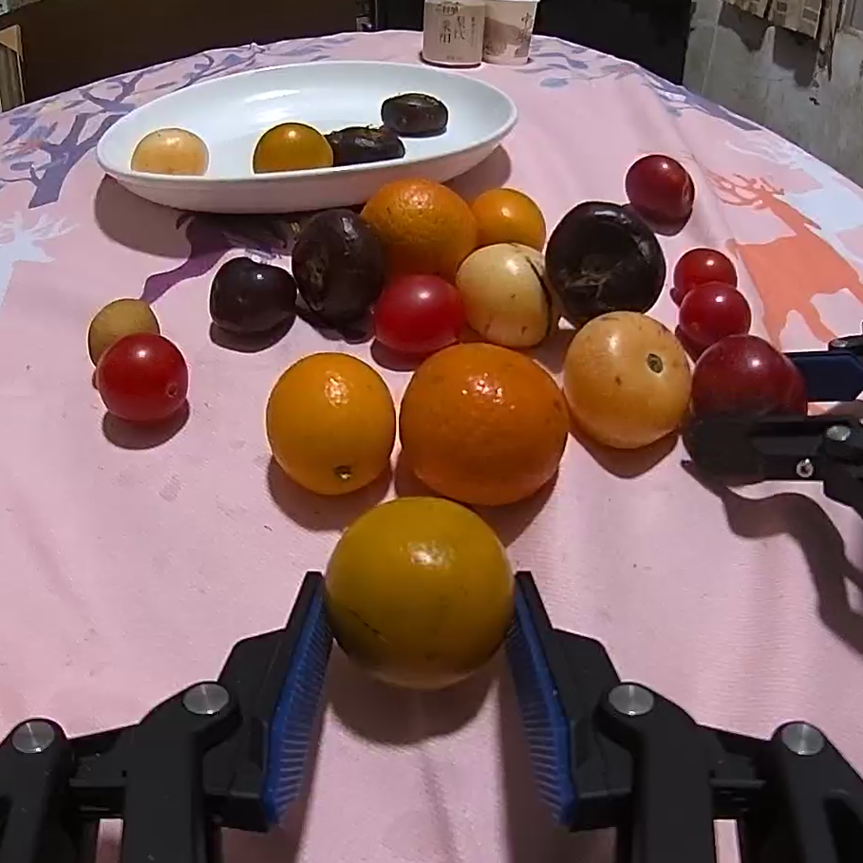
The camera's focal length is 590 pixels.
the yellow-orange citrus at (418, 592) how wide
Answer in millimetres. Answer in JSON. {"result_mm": 35}
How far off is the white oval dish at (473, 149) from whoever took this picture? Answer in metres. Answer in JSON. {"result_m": 0.256}
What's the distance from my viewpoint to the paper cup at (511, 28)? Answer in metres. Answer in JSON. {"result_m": 0.517}
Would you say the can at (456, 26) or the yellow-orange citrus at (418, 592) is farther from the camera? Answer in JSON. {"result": "can"}
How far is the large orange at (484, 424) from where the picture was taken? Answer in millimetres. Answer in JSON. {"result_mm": 140}
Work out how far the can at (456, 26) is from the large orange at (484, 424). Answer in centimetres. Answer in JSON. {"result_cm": 55.8}
